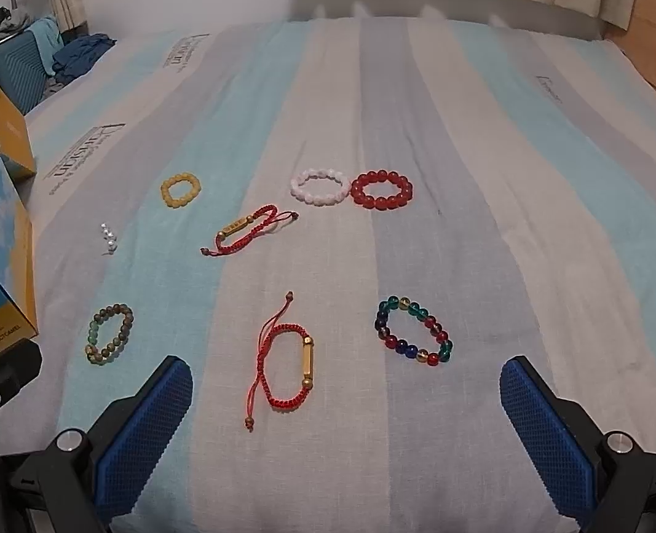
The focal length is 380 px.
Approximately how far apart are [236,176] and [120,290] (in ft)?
0.70

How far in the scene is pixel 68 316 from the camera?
0.32 meters

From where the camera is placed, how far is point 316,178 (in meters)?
0.46

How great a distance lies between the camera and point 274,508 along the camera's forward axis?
228mm

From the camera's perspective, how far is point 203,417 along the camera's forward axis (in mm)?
265

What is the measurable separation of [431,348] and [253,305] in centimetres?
15.7

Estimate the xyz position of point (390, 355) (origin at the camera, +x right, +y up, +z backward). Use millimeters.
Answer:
(49, -71, -296)

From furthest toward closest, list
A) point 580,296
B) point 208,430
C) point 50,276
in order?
1. point 50,276
2. point 580,296
3. point 208,430

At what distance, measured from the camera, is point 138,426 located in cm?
7.7

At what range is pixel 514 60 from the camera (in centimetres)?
85.9

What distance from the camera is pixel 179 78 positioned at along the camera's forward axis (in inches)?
32.40

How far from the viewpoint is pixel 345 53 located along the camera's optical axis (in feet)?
2.79

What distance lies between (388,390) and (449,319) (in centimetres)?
8.6

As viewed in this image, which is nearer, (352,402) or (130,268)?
(352,402)

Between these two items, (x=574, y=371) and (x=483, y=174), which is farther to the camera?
(x=483, y=174)

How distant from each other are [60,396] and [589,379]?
472 millimetres

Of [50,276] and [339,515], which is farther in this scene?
[50,276]

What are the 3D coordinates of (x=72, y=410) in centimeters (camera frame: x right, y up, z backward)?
(-22.8, -12.8, -26.2)

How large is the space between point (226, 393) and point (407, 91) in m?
0.64

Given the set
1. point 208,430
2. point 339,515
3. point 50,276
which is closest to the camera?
point 339,515

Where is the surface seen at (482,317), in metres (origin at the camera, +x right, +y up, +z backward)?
(0.136, -0.046, -0.315)

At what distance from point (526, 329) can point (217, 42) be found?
1121mm

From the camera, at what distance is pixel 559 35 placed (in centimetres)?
103.7
